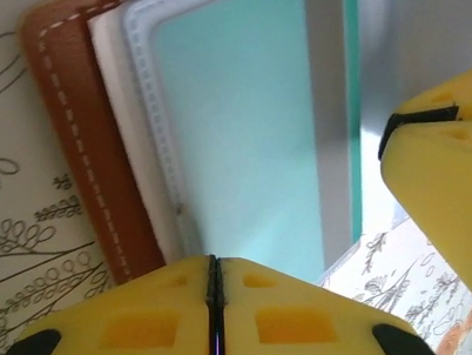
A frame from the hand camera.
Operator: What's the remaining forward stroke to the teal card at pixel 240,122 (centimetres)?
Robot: 1.2 centimeters
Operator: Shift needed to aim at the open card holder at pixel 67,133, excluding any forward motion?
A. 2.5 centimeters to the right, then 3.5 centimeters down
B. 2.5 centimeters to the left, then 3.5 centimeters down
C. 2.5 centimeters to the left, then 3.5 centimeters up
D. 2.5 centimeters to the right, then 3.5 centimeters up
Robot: C
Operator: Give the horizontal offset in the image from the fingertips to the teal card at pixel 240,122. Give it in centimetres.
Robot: 0.5 centimeters to the right
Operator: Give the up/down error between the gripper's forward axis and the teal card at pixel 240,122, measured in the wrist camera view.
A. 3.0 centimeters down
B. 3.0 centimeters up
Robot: B
